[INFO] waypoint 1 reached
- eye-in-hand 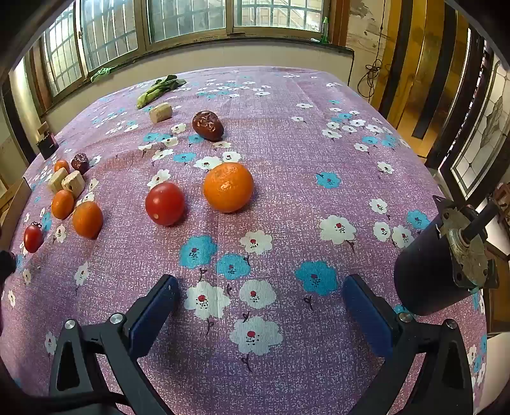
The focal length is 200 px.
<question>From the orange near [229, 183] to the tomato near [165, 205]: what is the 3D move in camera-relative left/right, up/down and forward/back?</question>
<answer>0.044 meters to the left, 0.014 meters down, 0.004 meters back</answer>
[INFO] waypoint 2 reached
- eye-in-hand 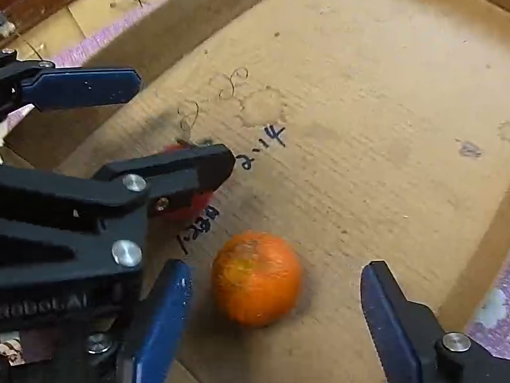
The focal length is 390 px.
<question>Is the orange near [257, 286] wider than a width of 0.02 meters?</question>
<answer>Yes</answer>
